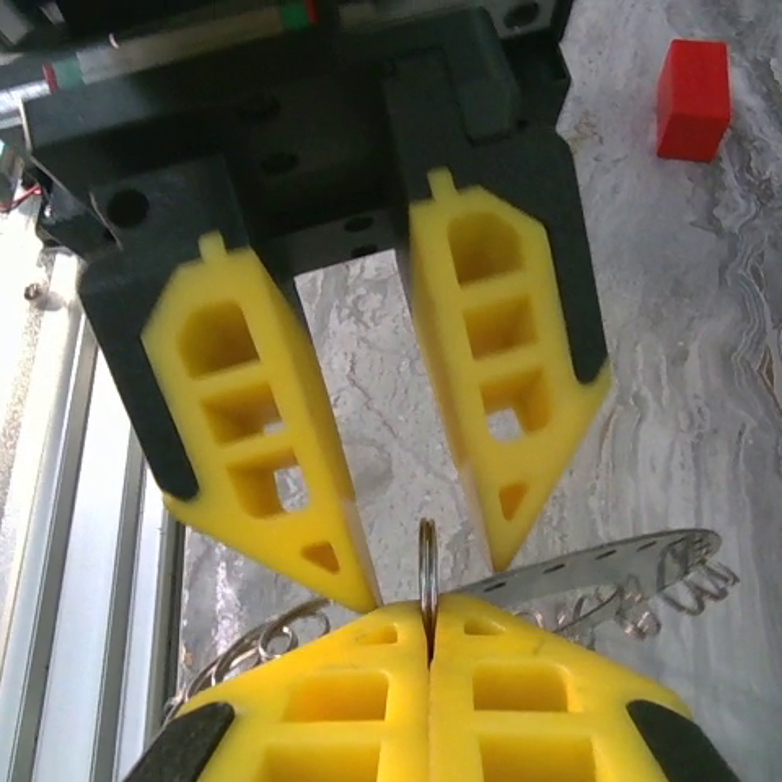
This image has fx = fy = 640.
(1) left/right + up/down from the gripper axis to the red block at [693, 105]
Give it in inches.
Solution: It's 5.4 in to the right and 2.6 in up.
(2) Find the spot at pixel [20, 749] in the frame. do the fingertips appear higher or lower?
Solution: The fingertips are higher in the frame.
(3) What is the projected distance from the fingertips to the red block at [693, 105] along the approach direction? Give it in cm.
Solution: About 28.2 cm along the axis.
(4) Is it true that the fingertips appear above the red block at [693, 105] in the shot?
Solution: No.
